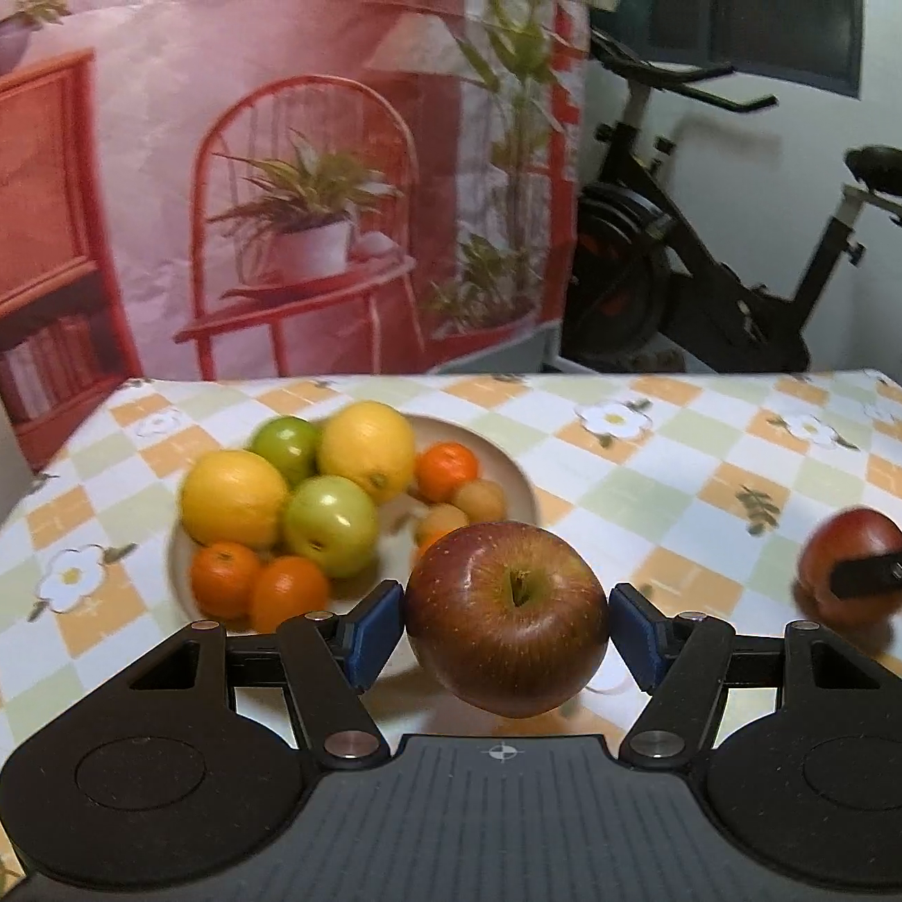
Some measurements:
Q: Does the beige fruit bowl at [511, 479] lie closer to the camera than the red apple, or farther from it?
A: farther
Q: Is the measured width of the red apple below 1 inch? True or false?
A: false
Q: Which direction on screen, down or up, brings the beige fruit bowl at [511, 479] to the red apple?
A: down
